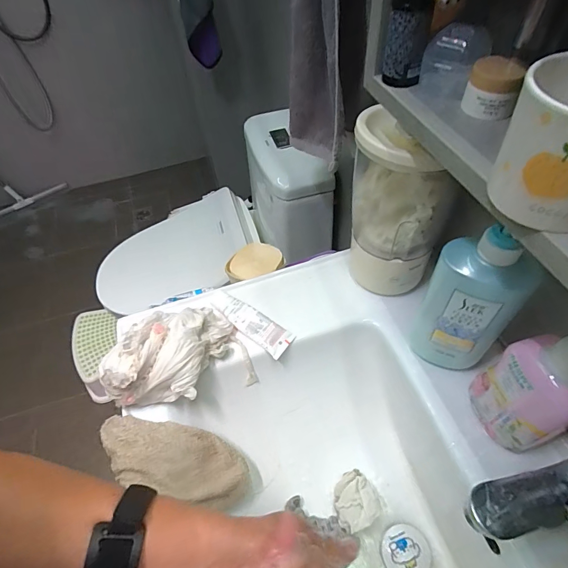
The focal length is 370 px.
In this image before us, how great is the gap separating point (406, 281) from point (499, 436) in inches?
8.67

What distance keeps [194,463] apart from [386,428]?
291 millimetres

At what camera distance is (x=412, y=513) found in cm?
53.7

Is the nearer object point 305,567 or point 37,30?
point 305,567

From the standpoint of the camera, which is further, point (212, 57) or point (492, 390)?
point (212, 57)

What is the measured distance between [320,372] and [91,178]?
2302 mm

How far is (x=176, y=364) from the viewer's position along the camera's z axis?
1.539ft

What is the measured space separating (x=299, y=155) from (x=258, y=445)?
653 millimetres

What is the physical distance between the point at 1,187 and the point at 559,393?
2.499m

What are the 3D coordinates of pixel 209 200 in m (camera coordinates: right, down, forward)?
(-0.247, -0.279, 1.239)

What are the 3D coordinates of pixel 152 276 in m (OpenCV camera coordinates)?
(-0.435, -0.024, 1.233)

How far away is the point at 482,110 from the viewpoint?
0.295 metres

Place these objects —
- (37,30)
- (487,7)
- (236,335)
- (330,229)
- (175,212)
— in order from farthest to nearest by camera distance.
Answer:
(37,30), (175,212), (330,229), (236,335), (487,7)

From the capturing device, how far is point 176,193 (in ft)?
6.661

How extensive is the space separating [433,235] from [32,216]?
86.40 inches

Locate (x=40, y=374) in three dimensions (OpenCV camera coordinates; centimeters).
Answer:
(-107.2, 39.7, 164.2)

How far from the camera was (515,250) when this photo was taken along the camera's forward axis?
32.7 centimetres

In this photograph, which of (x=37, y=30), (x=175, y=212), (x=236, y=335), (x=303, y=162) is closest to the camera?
(x=236, y=335)

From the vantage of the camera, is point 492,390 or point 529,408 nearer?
point 529,408

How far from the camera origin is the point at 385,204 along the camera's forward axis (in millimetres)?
475

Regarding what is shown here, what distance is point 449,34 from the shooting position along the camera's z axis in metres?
0.304

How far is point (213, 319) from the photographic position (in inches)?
21.00

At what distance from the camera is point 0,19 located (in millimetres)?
1547
